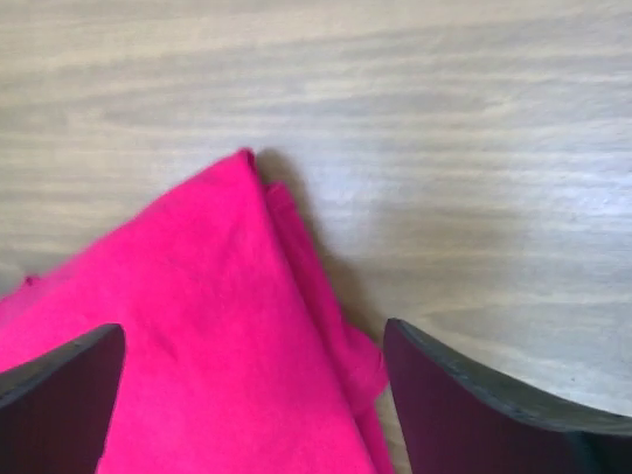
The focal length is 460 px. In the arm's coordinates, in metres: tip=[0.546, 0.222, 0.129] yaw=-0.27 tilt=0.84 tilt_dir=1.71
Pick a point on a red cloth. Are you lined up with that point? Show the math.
Red cloth: pixel (247, 443)
Going straight down, the gripper lands at: (326, 292)
Offset right in the image ~ -0.042 m
Offset up in the image ~ -0.082 m
Image right, in the arm's axes = (cos(yaw), sin(yaw)) = (cos(-0.27), sin(-0.27)) = (0.964, -0.267)
Image up, in the arm's axes = (-sin(yaw), cos(yaw)) = (0.267, 0.964)
Move = offset right * image right + offset up * image up = -0.042 * (0.964, -0.267) + (-0.082) * (0.267, 0.964) = (-0.062, -0.068) m
Goal = tip + move = (0.546, 0.222) + (-0.062, -0.068) = (0.484, 0.154) m
Distance to move = sqrt((-0.062)**2 + (-0.068)**2) = 0.092 m
Lined up (within 0.02 m)? 0.092 >= 0.02, so no
